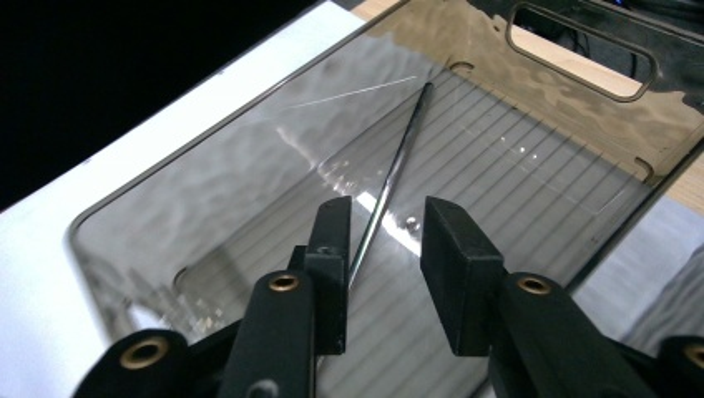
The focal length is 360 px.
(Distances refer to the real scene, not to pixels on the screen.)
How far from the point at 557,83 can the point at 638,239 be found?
4.04 inches

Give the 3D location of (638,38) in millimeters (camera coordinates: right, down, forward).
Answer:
(139, -78, 174)

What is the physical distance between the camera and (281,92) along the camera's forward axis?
18.4 centimetres

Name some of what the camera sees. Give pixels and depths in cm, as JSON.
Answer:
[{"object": "thin dark rod", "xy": [391, 184], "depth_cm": 22.7}]

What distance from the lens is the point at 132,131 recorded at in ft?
0.940

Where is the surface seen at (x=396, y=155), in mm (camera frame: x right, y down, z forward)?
(29, -29, 237)

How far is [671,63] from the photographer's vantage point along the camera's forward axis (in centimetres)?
17.0

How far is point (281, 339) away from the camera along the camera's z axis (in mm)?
53

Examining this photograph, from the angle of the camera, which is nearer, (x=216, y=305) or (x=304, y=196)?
(x=216, y=305)

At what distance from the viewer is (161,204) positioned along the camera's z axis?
0.178 metres

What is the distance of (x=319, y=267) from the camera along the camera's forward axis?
71 millimetres

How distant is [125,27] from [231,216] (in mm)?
208

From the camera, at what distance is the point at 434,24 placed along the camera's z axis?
23.5 cm

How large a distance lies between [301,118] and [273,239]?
0.246ft

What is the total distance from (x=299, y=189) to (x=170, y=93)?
7.32 inches

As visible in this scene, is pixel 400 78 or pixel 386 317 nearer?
pixel 386 317

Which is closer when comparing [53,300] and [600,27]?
[600,27]

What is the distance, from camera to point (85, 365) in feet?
0.655
